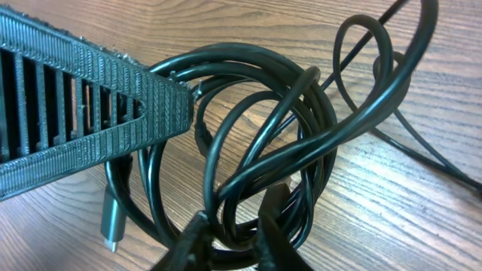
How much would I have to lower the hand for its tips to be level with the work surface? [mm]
146 millimetres.
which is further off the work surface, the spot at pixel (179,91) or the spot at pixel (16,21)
The spot at pixel (16,21).
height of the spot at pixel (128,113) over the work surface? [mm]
183 millimetres.
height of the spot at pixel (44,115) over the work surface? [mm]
197 millimetres.
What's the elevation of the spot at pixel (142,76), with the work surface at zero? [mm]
186 millimetres.
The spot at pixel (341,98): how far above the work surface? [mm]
0 millimetres.
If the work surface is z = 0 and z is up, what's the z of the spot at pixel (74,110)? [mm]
192 millimetres.
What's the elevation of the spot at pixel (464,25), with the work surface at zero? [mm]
0 millimetres.
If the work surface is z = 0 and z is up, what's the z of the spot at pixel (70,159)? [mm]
190 millimetres.
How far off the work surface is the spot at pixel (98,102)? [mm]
190 millimetres.
